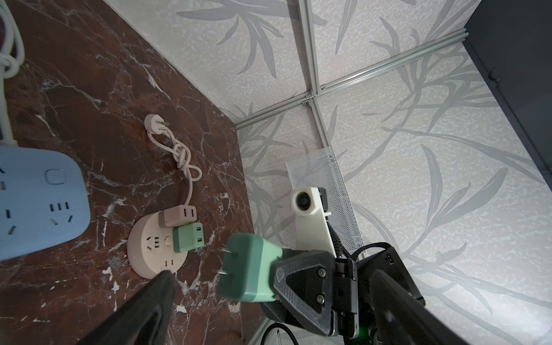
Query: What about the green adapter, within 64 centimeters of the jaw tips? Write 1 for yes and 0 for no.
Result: 1
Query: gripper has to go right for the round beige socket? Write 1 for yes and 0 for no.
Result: 0
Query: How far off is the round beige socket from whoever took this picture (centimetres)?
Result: 30.8 centimeters
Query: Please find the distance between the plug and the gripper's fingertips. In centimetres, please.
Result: 4.3 centimeters
